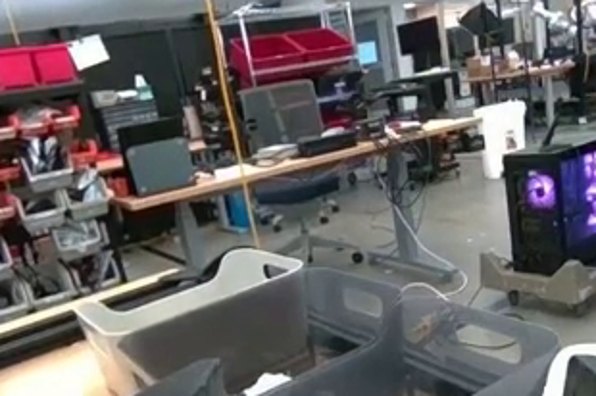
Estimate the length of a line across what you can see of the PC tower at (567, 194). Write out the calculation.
True span ≈ 42.1 cm
Opposite edges: (563, 144), (574, 259)
Span in the image = √((574 - 563)² + (259 - 144)²) = 116 px
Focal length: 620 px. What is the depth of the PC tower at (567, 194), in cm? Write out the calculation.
Depth = focal length × true span / span in the image = 620 × 42.1 / 116 = 225.0 cm
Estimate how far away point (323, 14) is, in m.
4.006
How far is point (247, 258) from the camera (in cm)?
66.0
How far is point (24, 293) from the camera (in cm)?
182.2
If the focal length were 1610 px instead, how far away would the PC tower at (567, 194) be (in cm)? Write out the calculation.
Depth = focal length × true span / span in the image = 1610 × 42.1 / 116 = 584.3 cm
